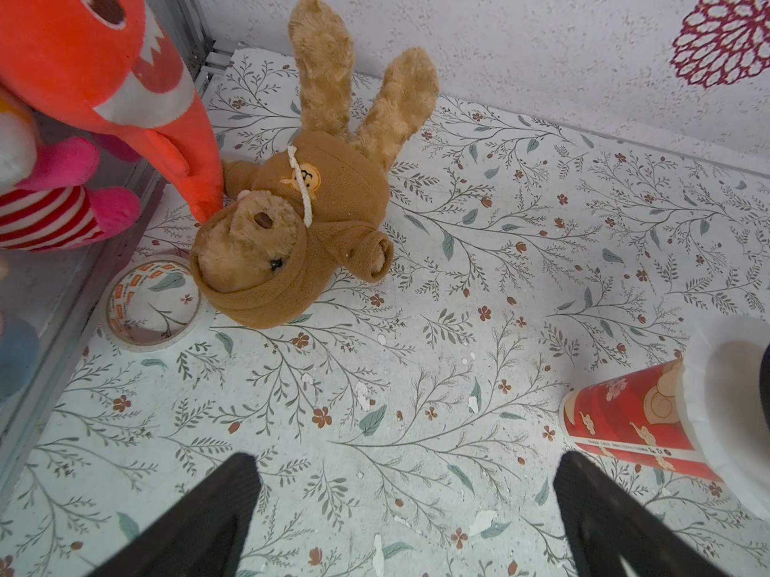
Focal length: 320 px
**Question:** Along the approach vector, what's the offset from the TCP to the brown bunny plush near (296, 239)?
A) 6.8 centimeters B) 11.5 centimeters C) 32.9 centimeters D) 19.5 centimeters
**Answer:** D

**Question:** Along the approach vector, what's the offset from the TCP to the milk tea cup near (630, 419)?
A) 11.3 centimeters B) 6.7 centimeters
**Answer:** A

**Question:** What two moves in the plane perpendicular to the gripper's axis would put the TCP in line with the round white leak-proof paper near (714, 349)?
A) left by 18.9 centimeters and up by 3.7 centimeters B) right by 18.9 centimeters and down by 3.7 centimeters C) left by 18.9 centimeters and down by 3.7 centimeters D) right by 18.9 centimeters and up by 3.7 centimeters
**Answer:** B

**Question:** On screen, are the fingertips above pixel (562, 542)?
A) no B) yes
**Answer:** B

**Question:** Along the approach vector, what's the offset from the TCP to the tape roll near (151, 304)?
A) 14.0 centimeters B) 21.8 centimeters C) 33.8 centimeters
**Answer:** B

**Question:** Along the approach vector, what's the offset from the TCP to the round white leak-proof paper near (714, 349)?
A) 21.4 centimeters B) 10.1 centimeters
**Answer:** B

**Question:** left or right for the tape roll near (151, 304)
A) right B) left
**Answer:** B

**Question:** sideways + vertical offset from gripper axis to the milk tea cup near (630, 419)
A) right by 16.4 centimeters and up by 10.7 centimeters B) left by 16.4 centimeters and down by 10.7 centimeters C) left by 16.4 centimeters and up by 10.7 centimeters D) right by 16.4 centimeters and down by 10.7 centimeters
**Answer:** D

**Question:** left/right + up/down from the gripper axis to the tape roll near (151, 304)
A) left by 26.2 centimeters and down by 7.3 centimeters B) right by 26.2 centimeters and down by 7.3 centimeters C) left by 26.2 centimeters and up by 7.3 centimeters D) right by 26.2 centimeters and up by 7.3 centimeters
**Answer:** A

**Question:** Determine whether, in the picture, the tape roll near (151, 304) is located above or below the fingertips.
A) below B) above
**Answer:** B

